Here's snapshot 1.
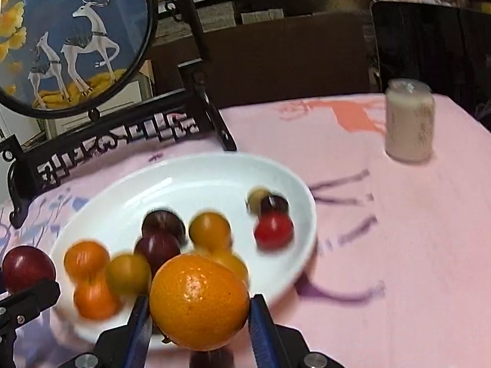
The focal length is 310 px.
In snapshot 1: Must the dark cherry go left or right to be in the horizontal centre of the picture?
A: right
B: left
A
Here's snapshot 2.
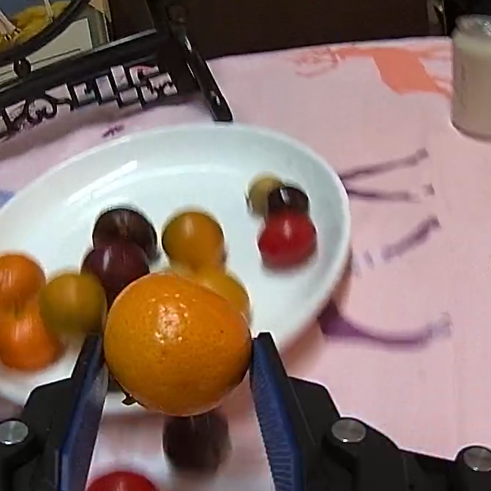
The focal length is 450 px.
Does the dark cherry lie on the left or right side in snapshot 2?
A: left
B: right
A
